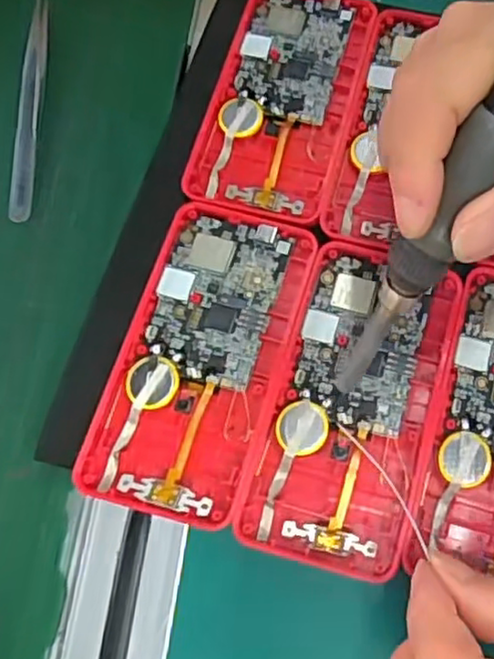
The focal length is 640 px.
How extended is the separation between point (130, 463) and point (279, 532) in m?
0.062

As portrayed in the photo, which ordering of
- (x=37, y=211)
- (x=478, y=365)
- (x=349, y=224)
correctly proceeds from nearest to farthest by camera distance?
(x=478, y=365)
(x=349, y=224)
(x=37, y=211)

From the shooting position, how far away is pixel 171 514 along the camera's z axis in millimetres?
253

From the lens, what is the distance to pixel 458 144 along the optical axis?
16.6 cm

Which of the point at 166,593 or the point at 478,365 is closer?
the point at 478,365

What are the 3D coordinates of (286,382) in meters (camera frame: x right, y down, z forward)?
(0.017, 0.019, 0.259)

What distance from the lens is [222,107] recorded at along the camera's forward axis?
291mm

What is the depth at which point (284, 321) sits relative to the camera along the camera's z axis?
10.45 inches

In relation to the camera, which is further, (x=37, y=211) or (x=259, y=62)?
(x=37, y=211)

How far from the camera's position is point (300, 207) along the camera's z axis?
0.909 ft

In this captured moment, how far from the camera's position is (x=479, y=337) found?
0.249 meters

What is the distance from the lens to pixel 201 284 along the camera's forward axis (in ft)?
0.900

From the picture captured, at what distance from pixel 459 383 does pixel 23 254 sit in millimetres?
211

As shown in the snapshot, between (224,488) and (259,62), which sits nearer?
(224,488)

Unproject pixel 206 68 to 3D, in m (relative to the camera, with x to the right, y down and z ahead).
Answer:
(-0.019, -0.126, 0.305)

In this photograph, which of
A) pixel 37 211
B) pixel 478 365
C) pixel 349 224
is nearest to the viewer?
pixel 478 365

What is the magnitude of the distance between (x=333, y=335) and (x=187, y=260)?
6.9cm

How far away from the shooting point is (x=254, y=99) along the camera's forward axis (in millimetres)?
292

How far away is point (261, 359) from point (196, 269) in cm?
4.7

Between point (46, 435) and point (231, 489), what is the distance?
81mm

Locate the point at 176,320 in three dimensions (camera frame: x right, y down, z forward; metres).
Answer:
(-0.027, -0.005, 0.273)

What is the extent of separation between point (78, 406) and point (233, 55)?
0.559 ft

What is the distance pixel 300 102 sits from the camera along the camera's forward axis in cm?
28.8
